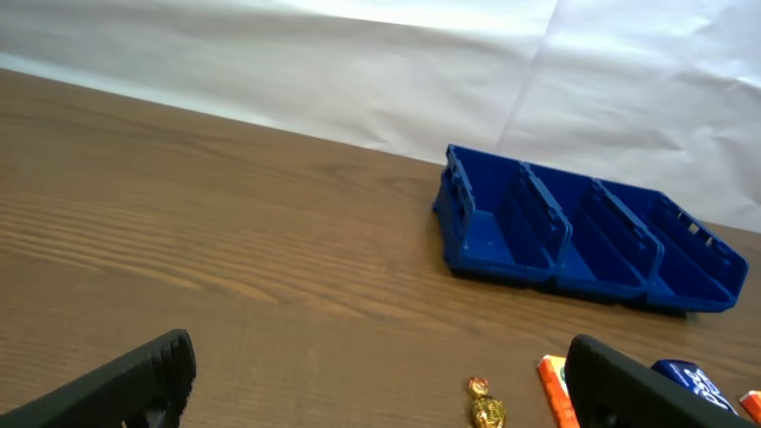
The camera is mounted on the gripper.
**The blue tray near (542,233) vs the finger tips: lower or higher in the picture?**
Higher

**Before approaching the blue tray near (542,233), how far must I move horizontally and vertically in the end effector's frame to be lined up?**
Right: 0.158 meters; down: 0.121 meters

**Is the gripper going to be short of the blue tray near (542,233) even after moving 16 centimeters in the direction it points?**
Yes

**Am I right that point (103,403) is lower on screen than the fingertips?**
Yes

